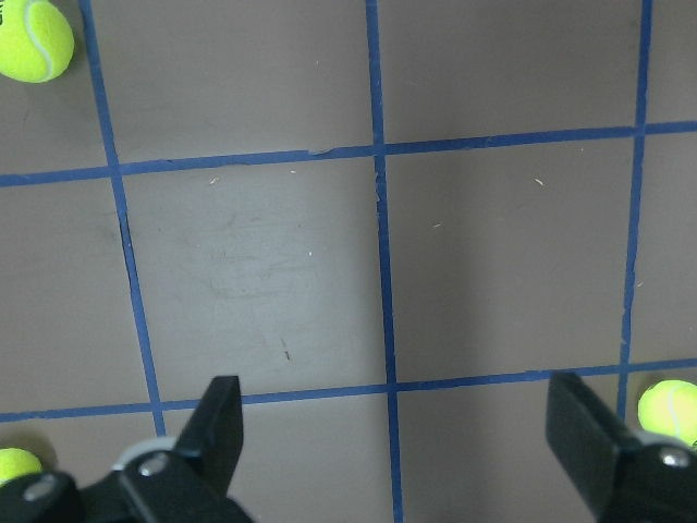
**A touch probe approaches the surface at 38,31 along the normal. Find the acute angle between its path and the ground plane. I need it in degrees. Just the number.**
41

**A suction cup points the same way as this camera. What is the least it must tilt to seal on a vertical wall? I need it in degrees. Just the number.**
76

